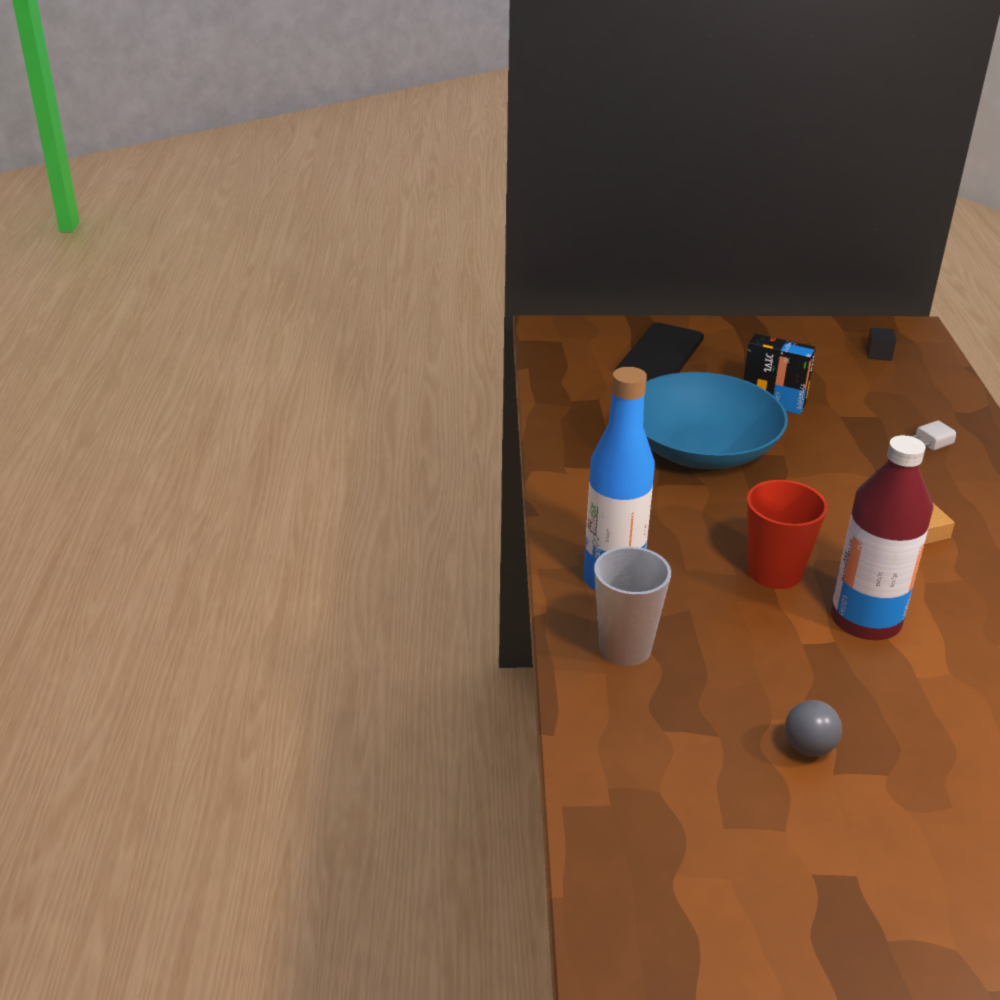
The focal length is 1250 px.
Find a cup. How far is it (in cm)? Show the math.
Location: (779, 541)
Endpoints: (787, 480), (787, 587)
Size in pixels = 587 - 480 = 107 px
Physical size ≈ 10.6 cm
Distance from the camera = focal length * physical size / size in pixels = 1250 * 10.6 / 107 = 123.8 cm
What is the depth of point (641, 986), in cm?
87.4
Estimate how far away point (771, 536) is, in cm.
119.4
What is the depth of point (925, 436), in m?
1.450
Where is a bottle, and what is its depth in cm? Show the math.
Location: (620, 475)
Endpoints: (590, 477), (652, 481)
Size in pixels = sqrt((652 - 590)^2 + (481 - 477)^2) = 62 px
Physical size ≈ 5.7 cm
Distance from the camera = focal length * physical size / size in pixels = 1250 * 5.7 / 62 = 114.9 cm
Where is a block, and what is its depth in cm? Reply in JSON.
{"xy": [881, 344], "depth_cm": 161.3}
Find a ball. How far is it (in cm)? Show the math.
Location: (813, 728)
Endpoints: (785, 728), (841, 728)
Size in pixels = 841 - 785 = 56 px
Physical size ≈ 4.5 cm
Distance from the camera = focal length * physical size / size in pixels = 1250 * 4.5 / 56 = 100.4 cm
